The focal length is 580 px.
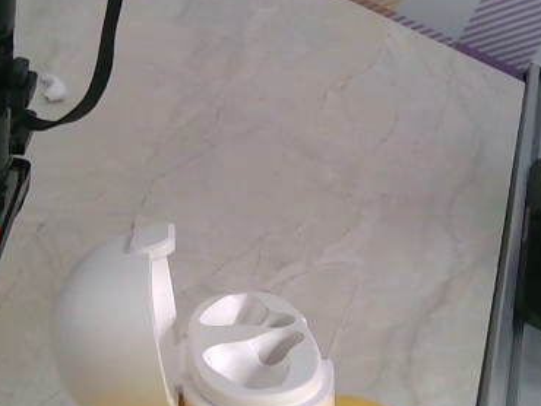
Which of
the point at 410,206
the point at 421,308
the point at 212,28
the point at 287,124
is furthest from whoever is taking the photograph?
the point at 212,28

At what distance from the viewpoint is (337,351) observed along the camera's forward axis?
33.7cm

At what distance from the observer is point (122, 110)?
43.4 cm

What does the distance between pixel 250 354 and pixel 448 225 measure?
1.291 ft

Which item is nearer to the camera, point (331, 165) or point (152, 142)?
point (152, 142)

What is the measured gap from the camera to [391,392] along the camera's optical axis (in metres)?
0.328

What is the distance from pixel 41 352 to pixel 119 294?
0.819 feet

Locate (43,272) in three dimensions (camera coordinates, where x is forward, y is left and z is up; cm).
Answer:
(32.0, 12.8, -3.9)

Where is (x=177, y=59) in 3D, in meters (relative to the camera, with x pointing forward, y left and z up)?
(0.499, 0.080, 0.125)

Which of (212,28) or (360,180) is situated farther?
(212,28)

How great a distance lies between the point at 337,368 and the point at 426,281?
105mm

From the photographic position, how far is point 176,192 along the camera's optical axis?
0.391 metres

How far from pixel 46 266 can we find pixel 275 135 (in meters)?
0.213

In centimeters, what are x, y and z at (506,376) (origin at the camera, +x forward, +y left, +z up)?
(35.8, -14.8, -10.9)

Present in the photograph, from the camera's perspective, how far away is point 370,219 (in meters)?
0.425

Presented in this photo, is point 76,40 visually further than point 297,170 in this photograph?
Yes

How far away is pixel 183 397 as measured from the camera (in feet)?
0.240

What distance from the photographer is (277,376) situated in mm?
75

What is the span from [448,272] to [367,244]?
61 mm

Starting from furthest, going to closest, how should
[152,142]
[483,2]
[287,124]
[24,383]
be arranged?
[483,2] > [287,124] > [152,142] > [24,383]

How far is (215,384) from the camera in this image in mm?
70

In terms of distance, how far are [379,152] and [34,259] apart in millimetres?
288

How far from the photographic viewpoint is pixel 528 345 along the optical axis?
0.382 meters
